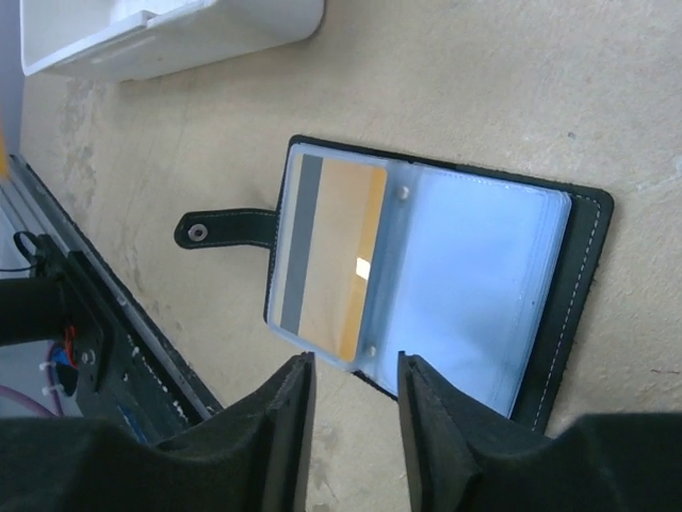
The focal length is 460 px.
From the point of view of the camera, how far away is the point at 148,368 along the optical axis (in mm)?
370

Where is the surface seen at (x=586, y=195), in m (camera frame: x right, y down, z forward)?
(0.078, -0.019, 0.144)

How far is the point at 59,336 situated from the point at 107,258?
10.2cm

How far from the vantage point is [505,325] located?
6.34 inches

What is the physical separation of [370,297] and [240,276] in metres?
0.113

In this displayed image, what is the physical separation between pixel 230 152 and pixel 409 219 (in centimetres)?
14.5

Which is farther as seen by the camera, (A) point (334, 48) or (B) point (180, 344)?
(B) point (180, 344)

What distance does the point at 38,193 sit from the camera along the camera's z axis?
0.565m

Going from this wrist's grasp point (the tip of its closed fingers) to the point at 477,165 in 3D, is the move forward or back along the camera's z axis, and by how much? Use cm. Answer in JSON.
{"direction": "forward", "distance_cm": 2.8}

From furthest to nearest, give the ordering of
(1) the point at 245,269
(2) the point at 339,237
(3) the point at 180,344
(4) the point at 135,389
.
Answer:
1. (4) the point at 135,389
2. (3) the point at 180,344
3. (1) the point at 245,269
4. (2) the point at 339,237

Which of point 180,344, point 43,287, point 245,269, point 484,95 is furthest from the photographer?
point 43,287

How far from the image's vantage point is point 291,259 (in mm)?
226

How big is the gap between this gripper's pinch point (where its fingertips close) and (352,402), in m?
0.090

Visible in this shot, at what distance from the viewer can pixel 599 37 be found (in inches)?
5.69

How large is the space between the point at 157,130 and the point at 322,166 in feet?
0.649

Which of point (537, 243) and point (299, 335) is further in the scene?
point (299, 335)

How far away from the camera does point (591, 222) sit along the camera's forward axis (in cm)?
14.1

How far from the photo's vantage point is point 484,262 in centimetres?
16.6

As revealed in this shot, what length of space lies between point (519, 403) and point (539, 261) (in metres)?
0.051

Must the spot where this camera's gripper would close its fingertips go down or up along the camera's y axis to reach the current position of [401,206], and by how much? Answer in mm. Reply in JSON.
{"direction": "up", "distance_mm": 49}

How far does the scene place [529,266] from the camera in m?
0.154

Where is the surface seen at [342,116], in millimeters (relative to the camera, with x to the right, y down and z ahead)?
(1, -66, 222)

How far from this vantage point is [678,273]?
132mm

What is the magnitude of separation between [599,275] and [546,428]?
0.188 feet

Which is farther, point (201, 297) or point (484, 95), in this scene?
point (201, 297)

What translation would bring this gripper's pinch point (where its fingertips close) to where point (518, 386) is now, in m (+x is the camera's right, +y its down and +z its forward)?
(0.057, 0.018, 0.012)

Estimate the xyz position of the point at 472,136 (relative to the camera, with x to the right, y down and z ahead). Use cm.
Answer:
(5.1, -4.6, 17.6)
